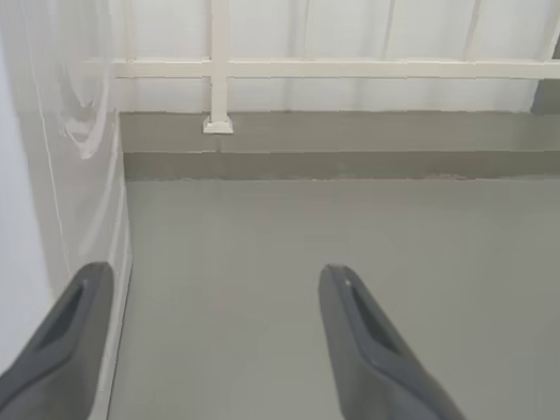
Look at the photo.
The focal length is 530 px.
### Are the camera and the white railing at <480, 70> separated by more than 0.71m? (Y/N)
Y

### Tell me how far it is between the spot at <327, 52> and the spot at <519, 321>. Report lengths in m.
0.77m

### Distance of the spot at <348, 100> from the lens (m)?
1.46m

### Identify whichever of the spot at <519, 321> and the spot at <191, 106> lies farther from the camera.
the spot at <191, 106>

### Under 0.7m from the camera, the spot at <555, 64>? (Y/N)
N

